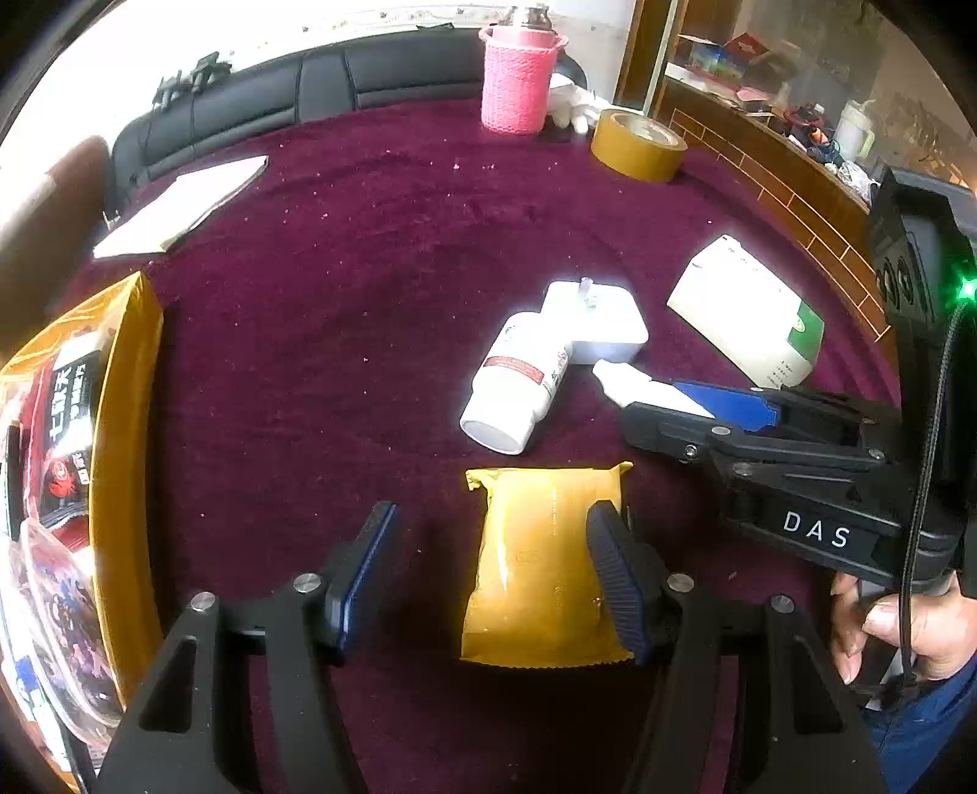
In a depth map from this camera where larger values mean farther, would the bottle at column 520, row 373 have a smaller value than the tape roll?

yes

If you read the image row by row starting at the top edge, which of the bottle at column 520, row 373 or the tape roll comes up first?

the tape roll

